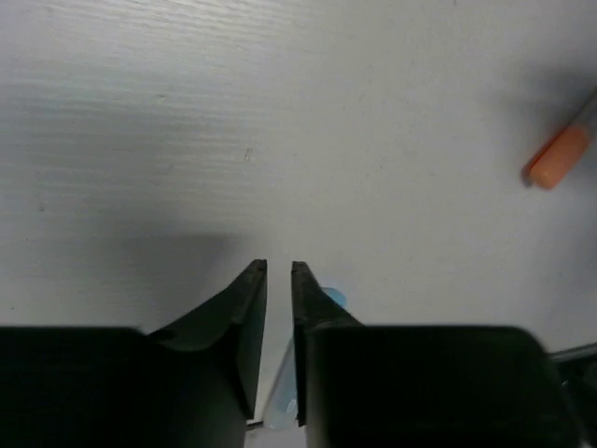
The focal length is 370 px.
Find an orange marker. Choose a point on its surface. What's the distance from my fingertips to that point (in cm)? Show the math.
Where the fingertips would meet: pixel (278, 268), depth ≈ 14.9 cm
Orange marker: pixel (558, 157), depth ≈ 25.9 cm
Ahead = object depth - fingertip depth = 25.9 - 14.9 = 11.0 cm
Right of the fingertips ≈ 19.6 cm
Down from the fingertips ≈ -6.7 cm
Straight-line distance = √(ahead² + right² + down²) = √(11.0² + 19.6² + (-6.7)²) = 23.5 cm
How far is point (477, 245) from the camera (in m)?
0.28
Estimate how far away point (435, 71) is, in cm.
20.8
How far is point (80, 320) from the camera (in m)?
0.19
